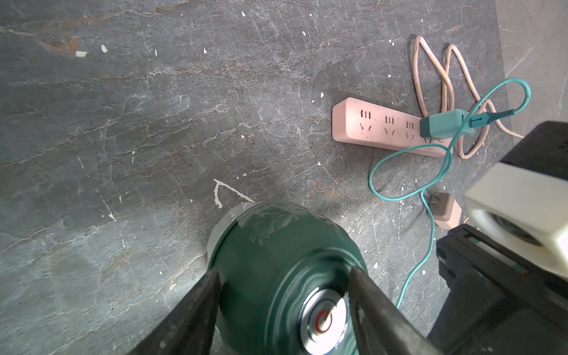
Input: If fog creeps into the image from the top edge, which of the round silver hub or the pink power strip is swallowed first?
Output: The pink power strip
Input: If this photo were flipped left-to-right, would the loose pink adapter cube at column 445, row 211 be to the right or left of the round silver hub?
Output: Left
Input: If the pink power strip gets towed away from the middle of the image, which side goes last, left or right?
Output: Left
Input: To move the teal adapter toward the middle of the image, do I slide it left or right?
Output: Left
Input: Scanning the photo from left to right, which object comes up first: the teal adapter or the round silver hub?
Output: The round silver hub
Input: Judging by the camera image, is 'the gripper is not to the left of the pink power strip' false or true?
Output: False
